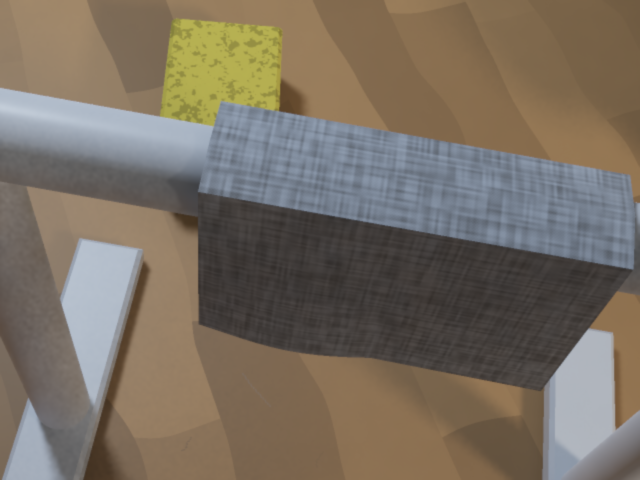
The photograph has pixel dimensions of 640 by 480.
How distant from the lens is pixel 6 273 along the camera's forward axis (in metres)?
0.268

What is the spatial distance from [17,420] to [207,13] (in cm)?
24.9

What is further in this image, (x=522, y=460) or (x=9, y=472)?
(x=522, y=460)

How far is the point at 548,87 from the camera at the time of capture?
524 mm

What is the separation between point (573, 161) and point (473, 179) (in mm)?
300

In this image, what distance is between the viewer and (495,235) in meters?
0.212

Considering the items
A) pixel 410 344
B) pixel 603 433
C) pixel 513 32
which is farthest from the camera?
pixel 513 32

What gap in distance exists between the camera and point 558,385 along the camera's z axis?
0.420 metres

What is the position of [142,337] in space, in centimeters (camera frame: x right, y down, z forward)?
(-8.1, 4.4, 42.3)

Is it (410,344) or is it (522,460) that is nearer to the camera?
(410,344)

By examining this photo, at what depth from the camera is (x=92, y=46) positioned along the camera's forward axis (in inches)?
19.83

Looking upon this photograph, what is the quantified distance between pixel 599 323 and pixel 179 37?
25.0 centimetres

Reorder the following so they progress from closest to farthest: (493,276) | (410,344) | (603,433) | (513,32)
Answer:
(493,276)
(410,344)
(603,433)
(513,32)

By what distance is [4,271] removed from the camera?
26.7cm

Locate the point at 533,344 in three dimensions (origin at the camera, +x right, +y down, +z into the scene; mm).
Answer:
(57, 28, 247)

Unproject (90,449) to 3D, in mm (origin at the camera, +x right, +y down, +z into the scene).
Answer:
(-96, 88, 391)

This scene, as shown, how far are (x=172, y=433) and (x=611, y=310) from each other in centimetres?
21.9

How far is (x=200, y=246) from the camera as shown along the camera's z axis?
230 millimetres

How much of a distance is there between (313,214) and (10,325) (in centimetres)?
13.4

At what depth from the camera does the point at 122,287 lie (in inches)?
16.57

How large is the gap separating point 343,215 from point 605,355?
259 mm

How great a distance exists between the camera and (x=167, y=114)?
43.9cm
